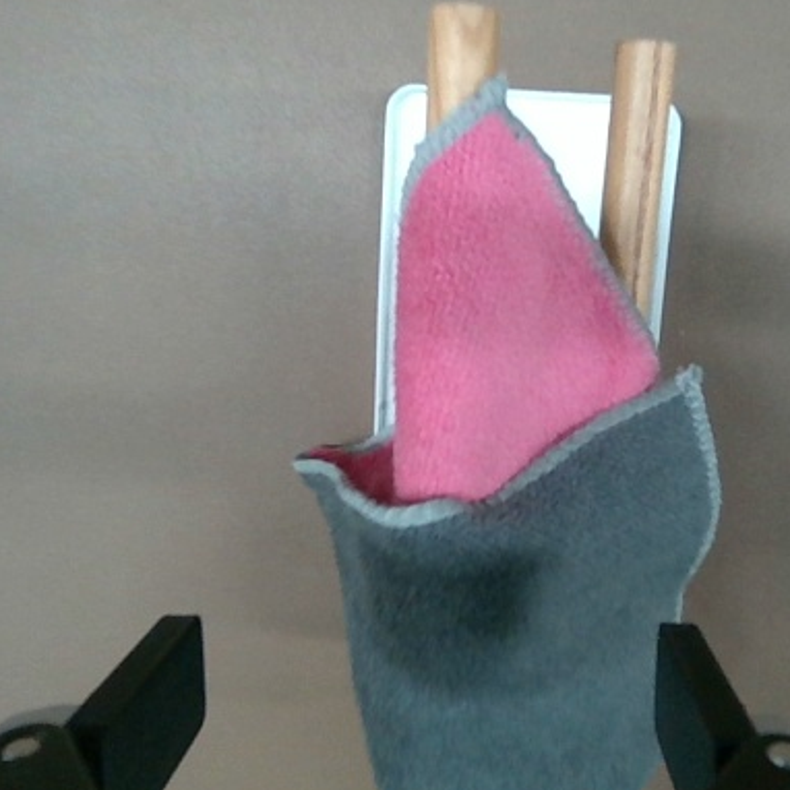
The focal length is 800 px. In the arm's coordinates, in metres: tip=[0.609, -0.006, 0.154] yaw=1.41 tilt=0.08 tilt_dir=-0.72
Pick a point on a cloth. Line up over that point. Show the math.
Cloth: at (518, 648)
Spot straight below the gripper: (443, 613)
Gap right in the picture ≈ 0.017 m
Gap up in the picture ≈ -0.012 m
Picture right, in the arm's axes = (cos(yaw), sin(yaw)) = (cos(1.41), sin(1.41)) = (0.160, 0.987)
Picture up, in the arm's axes = (-sin(yaw), cos(yaw)) = (-0.987, 0.160)
Move = gap right × picture right + gap up × picture up = 0.017 × (0.160, 0.987) + (-0.012) × (-0.987, 0.160) = (0.015, 0.015) m
New position = tip + move = (0.609, -0.006) + (0.015, 0.015) = (0.624, 0.009) m
Distance to move = √(0.015² + 0.015²) = 0.021 m
Lined up to begin with (within 0.02 m)? 0.021 ≥ 0.02, so no
